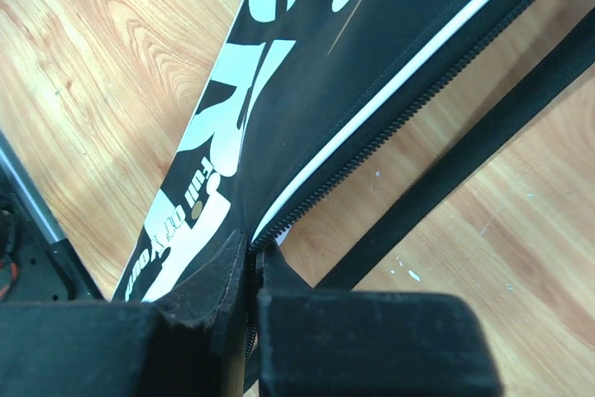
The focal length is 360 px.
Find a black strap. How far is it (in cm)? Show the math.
Position in the image: (594, 36)
Endpoints: (463, 137), (485, 160)
Apparent span = √((485 - 463)² + (160 - 137)²) = 32 px
True span ≈ 1.9 cm
Depth = focal length · true span / apparent span = 360 · 1.9 / 32 = 21.4 cm
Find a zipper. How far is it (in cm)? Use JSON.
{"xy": [273, 231], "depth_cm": 11.8}
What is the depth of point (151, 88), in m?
0.29
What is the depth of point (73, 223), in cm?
31.3
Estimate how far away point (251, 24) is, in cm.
24.0
